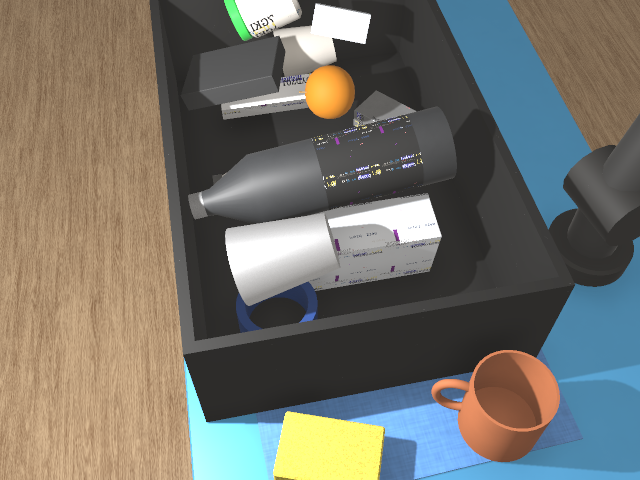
In camera coordinates, the surface at (x=338, y=127) has a depth of 109.1 cm.
As the crow flies, the cup seen at (x=280, y=255) to the bottle seen at (x=334, y=170) is 11.8 cm.
From the viewpoint, the box seen at (x=234, y=73) is farther than the bottle seen at (x=334, y=170) by approximately 16.4 cm.
The photo places the surface at (x=491, y=279) at a depth of 92.5 cm.
From where the picture was taken, the surface at (x=520, y=313) is about 75.0 cm away.
